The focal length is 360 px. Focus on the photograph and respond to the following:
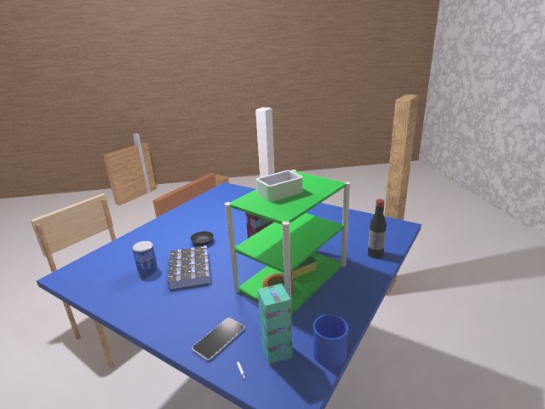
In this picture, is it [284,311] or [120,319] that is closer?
[284,311]

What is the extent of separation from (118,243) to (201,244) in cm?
38.0

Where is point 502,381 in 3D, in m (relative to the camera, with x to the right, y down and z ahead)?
(1.205, 0.924, 1.900)

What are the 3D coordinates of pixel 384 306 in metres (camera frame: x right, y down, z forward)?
(0.756, 0.687, 2.451)

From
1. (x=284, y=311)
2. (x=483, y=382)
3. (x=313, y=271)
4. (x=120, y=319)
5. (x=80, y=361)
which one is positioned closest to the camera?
(x=284, y=311)

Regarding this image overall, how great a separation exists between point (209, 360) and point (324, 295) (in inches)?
16.89

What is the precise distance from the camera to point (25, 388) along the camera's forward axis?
1.989 metres

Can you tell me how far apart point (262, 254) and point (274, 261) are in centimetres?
5.5

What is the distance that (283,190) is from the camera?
1.120 meters

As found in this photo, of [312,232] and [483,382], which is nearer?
[312,232]

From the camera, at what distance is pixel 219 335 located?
3.474 feet

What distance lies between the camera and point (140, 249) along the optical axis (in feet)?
4.324

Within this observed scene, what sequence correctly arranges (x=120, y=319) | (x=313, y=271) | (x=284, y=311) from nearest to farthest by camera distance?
1. (x=284, y=311)
2. (x=120, y=319)
3. (x=313, y=271)

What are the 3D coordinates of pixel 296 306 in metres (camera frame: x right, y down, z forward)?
(0.077, 0.323, 1.154)

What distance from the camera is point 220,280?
1.308 m

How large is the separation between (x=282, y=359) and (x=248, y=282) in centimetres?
35.3

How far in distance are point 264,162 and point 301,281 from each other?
4.257 feet

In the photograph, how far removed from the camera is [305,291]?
1216 millimetres

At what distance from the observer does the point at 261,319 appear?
3.118ft

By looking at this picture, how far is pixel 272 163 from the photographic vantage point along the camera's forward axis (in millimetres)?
2473

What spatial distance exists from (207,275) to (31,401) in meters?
1.448

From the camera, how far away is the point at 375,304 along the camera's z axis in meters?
1.160
